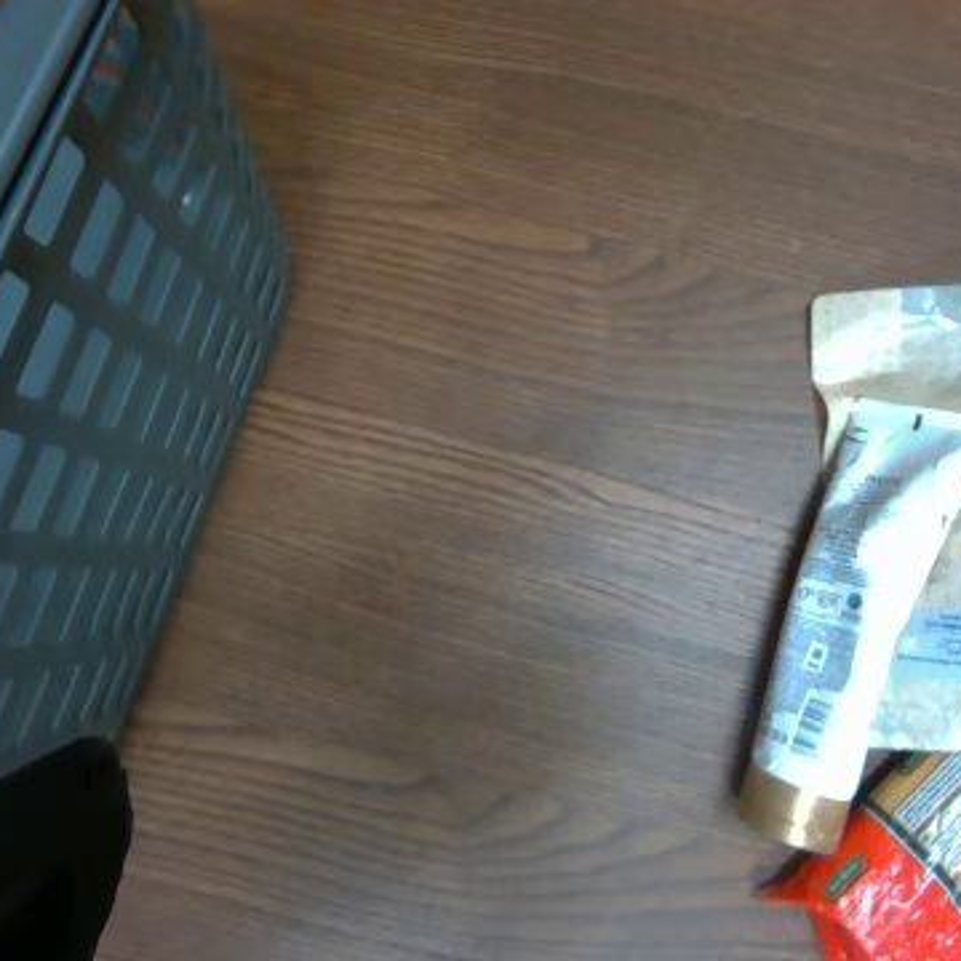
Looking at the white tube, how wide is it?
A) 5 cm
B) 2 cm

A

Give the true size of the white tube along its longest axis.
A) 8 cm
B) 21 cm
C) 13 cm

B

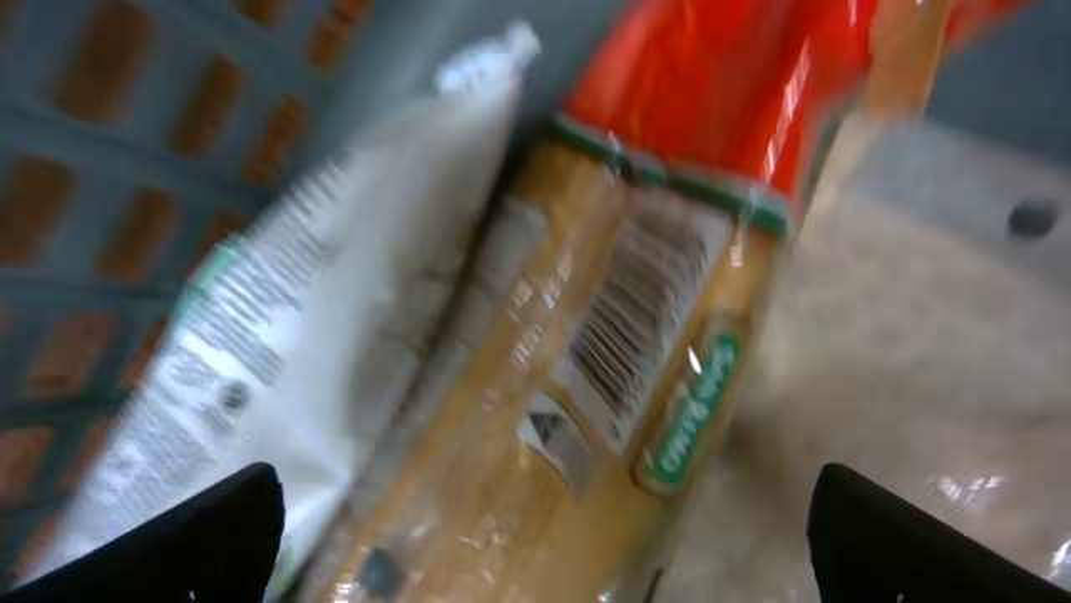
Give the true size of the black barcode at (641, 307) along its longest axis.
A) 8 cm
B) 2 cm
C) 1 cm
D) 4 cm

D

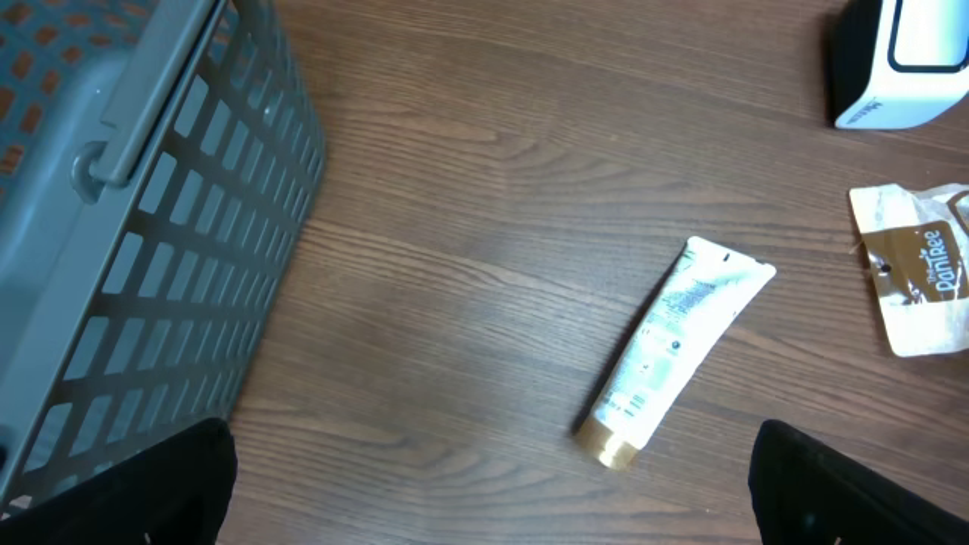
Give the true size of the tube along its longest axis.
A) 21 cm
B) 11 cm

A

